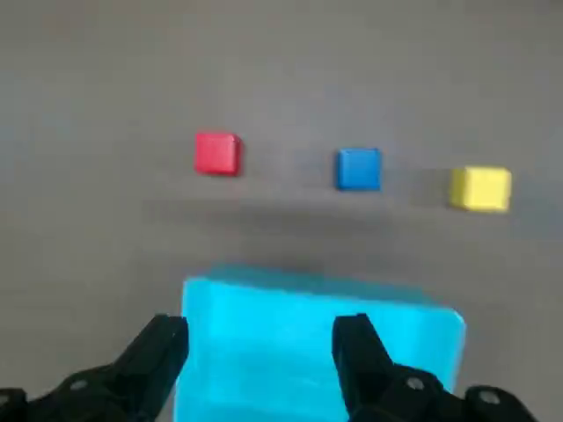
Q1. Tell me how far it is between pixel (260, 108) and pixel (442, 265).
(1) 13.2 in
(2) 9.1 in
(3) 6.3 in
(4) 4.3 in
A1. (1)

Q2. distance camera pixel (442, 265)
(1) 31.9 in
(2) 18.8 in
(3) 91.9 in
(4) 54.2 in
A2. (2)

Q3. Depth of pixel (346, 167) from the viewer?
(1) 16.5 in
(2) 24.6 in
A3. (1)

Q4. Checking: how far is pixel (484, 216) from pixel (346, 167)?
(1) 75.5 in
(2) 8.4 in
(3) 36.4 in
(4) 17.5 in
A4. (2)

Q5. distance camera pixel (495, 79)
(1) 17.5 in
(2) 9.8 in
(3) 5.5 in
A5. (1)

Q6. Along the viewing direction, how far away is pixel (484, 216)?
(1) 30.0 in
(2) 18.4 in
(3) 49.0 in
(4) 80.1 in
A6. (2)

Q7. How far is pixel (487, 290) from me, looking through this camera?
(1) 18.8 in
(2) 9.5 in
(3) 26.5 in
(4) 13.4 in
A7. (1)

